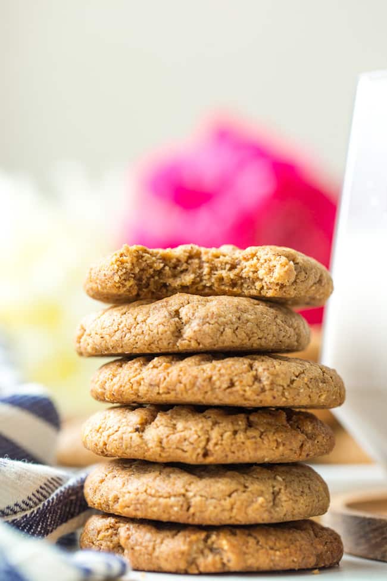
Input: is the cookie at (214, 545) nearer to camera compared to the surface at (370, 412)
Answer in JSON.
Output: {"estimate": true}
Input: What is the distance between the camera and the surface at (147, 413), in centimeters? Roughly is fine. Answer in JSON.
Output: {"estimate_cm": 31}
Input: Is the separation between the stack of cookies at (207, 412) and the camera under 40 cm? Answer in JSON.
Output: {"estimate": true}
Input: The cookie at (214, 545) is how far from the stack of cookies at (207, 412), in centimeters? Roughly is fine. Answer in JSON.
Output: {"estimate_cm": 3}
